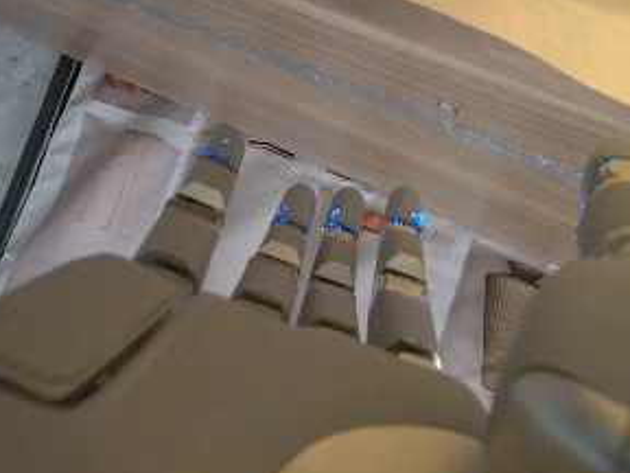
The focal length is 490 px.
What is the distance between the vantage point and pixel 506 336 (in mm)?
529

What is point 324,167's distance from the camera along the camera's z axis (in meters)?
0.594

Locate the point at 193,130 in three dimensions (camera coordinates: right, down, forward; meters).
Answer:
(-0.155, -0.129, 0.645)

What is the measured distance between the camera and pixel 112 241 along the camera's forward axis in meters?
0.655

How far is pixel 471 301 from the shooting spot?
0.543 m

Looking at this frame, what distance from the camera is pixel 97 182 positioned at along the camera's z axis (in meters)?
0.670

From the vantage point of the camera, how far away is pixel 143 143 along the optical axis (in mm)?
660

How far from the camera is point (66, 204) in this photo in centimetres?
67.7

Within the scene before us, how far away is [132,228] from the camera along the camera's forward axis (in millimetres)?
651

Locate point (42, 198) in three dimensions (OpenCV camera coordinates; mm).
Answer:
(-360, -49, 686)

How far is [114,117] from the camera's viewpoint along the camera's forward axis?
67.4 centimetres

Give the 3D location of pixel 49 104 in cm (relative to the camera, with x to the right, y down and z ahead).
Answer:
(-36.3, -17.1, 70.2)
